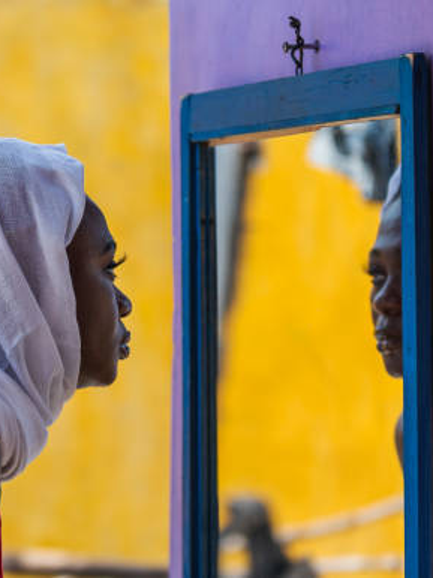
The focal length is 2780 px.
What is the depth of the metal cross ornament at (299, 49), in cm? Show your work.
Edges: (296, 16), (296, 75)
Actual size ≈ 5.2 cm
Apparent size = 75 − 16 = 59 px
Distance = focal length × actual size / apparent size = 2780 × 5.2 / 59 = 245.0 cm
